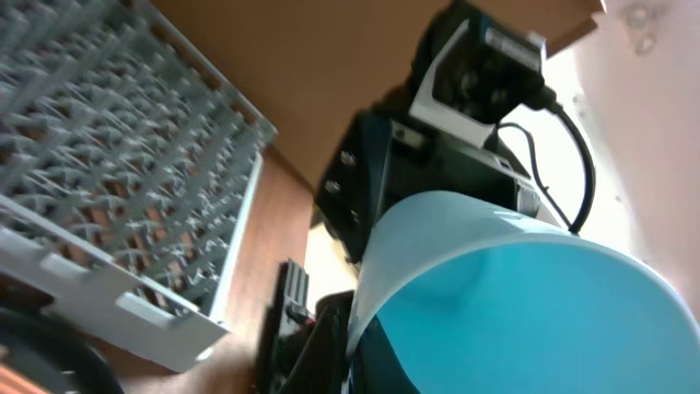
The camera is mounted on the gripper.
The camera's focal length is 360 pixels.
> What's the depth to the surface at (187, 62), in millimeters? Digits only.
684
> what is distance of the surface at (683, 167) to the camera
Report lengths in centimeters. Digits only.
219.3
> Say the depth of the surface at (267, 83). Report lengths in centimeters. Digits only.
81.5
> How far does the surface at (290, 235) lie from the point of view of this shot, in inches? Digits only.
30.6
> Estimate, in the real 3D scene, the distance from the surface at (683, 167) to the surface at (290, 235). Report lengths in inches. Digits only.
103.7
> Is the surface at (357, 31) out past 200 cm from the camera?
no
